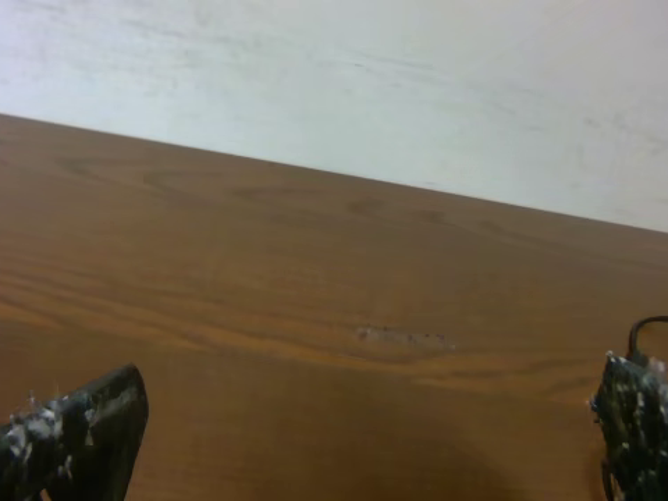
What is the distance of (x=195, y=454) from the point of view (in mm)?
257

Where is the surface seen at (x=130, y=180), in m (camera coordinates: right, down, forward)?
(-0.225, -0.078, 0.513)

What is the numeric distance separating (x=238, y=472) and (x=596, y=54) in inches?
22.25

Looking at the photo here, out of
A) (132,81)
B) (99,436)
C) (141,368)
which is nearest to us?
(99,436)

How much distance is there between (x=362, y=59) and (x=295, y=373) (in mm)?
382

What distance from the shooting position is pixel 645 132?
548 mm

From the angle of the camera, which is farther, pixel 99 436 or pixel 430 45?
pixel 430 45

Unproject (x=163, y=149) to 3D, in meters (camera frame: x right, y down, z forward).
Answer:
(-0.218, -0.130, 0.594)

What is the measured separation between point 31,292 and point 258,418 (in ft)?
0.66

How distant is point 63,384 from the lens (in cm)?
28.4

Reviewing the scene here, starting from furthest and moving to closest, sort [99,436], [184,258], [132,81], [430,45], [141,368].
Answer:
[132,81], [430,45], [184,258], [141,368], [99,436]

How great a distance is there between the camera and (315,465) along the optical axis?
0.26 m

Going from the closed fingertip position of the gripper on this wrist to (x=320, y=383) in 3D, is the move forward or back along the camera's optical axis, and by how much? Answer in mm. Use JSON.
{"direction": "forward", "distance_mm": 217}

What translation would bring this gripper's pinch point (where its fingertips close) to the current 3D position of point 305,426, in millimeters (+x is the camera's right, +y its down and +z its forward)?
(-23, 75, 187)

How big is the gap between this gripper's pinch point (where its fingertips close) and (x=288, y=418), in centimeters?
20.6

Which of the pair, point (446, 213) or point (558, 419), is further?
point (446, 213)

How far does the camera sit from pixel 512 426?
0.30m

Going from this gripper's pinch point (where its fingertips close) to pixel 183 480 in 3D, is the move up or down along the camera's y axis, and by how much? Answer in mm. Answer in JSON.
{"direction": "down", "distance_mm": 88}

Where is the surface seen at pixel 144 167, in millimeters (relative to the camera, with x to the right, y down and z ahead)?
(-223, -98, 545)

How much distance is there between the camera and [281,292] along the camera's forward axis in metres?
0.39

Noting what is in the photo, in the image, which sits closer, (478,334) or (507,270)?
(478,334)

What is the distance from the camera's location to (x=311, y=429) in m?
0.28

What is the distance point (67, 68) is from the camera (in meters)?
0.56

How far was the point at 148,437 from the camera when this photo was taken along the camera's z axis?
10.35 inches

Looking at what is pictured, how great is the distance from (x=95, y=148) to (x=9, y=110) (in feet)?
0.45

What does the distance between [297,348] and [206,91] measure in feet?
1.22

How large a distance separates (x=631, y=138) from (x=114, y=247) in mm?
610
